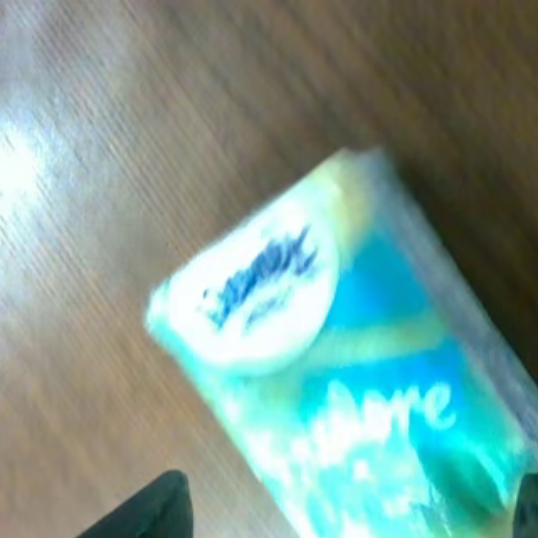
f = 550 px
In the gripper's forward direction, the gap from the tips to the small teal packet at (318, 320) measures 0.6 cm.
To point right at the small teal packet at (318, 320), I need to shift 0.5 cm to the left and 3.2 cm up.
